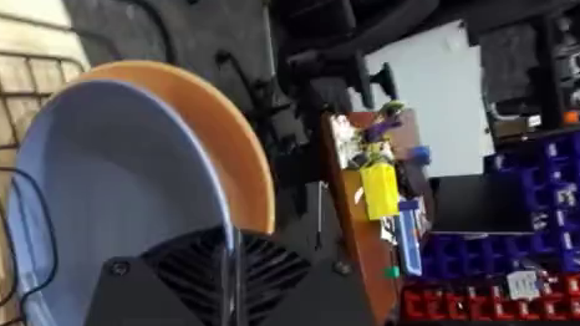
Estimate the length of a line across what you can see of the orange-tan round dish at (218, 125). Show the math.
Real span ≈ 12.4 cm
Edge pixels: (124, 61), (275, 202)
Span in the image = √((275 − 124)² + (202 − 61)²) = 207 px
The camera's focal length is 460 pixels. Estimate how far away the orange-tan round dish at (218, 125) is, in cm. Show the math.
Depth = focal length × real span ÷ span in the image = 460 × 12.4 ÷ 207 = 27.6 cm
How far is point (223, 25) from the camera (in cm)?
244.5
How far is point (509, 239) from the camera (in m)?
3.523
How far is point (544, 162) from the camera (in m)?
3.231
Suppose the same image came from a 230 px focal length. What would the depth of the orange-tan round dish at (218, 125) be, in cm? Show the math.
Depth = focal length × real span ÷ span in the image = 230 × 12.4 ÷ 207 = 13.8 cm
